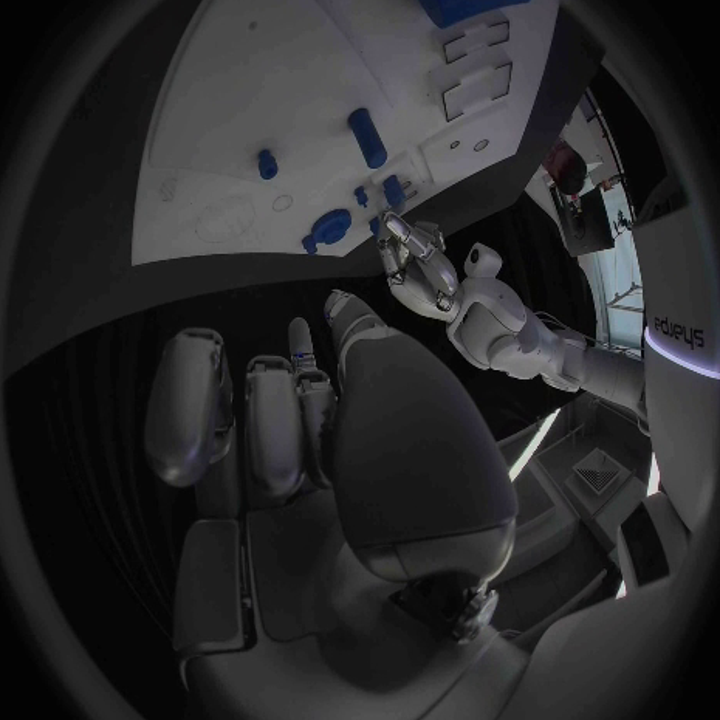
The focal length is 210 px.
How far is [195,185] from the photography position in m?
0.108

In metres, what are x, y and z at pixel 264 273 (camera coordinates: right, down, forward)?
(-0.168, -0.123, 0.332)

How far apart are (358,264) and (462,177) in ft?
1.142

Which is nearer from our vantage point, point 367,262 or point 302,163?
point 302,163

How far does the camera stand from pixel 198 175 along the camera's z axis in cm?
10.2

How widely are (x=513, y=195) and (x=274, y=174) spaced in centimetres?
68.2

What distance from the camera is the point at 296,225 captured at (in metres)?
0.248

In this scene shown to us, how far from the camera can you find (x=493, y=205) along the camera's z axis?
49.4 centimetres

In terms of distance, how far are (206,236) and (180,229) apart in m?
0.034

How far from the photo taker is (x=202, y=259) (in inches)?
7.66

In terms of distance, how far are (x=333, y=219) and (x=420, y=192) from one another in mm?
154

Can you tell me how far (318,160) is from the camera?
14.8 centimetres

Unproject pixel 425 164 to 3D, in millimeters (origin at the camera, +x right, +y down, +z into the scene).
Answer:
(88, -207, 223)

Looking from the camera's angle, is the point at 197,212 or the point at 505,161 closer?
the point at 197,212

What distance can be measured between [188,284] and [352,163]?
0.243 meters

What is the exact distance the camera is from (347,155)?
155 mm

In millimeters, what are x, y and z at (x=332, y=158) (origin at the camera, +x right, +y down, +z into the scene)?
(-24, -146, 154)

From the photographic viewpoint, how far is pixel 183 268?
0.183m

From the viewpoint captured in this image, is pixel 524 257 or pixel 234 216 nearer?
pixel 234 216

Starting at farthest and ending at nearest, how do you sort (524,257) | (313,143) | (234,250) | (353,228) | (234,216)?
1. (524,257)
2. (353,228)
3. (234,250)
4. (234,216)
5. (313,143)

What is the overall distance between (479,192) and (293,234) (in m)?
0.420

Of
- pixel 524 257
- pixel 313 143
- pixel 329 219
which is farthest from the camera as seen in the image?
pixel 524 257

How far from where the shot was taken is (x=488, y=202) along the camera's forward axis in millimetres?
452
